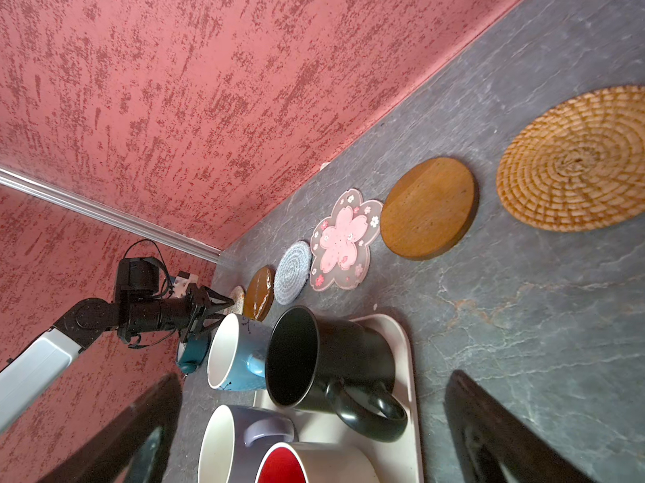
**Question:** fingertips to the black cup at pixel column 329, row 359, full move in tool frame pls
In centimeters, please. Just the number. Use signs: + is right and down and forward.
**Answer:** (1.5, 8.9, 8.9)

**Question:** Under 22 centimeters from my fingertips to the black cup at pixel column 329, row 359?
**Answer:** Yes.

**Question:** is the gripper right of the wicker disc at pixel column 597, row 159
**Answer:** No.

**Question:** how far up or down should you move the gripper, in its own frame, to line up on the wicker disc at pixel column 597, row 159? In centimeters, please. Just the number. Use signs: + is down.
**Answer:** -4.8

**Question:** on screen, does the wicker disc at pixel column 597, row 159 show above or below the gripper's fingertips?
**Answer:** Above.

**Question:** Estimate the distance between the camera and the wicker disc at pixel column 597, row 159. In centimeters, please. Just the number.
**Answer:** 19.2

